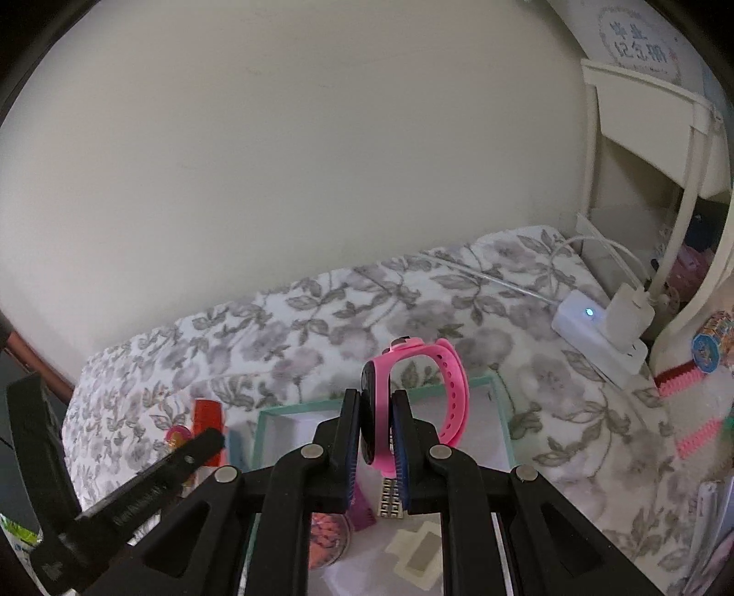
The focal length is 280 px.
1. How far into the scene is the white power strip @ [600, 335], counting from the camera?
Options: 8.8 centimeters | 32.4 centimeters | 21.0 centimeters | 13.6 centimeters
21.0 centimeters
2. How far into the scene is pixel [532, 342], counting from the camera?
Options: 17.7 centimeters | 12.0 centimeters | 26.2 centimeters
26.2 centimeters
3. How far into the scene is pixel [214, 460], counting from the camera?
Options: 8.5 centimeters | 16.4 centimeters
16.4 centimeters
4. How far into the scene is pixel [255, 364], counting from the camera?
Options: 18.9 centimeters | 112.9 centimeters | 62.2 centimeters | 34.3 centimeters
34.3 centimeters
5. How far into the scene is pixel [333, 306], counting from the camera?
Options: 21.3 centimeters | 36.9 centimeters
36.9 centimeters
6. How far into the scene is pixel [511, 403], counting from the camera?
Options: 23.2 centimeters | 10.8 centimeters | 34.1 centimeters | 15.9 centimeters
23.2 centimeters
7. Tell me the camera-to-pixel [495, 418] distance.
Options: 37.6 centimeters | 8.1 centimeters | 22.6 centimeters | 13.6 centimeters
22.6 centimeters
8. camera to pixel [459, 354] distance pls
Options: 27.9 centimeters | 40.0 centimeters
27.9 centimeters
